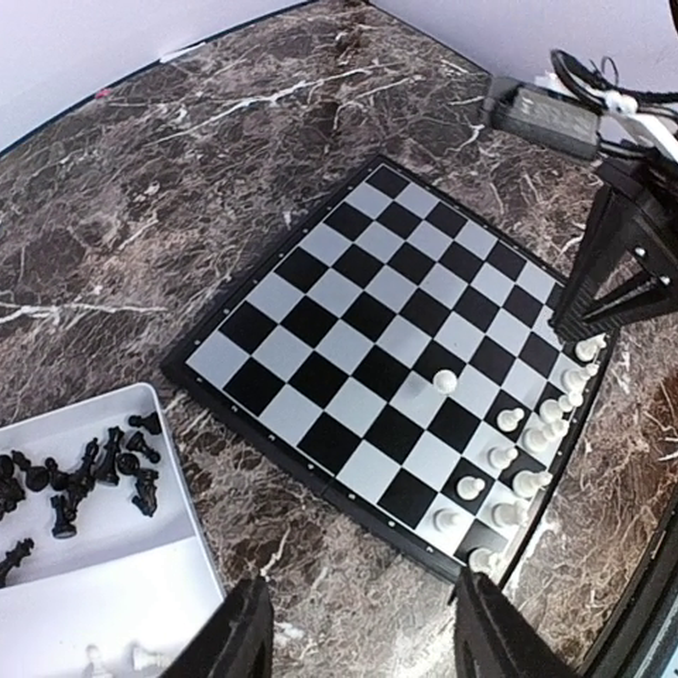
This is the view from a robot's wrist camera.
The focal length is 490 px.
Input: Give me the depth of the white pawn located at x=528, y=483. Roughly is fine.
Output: Its depth is about 31 cm.
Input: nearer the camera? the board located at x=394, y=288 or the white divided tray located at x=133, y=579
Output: The white divided tray.
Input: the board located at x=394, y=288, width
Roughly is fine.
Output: It measures about 28 cm.
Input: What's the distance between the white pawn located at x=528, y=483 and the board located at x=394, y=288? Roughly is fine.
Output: About 18 cm.
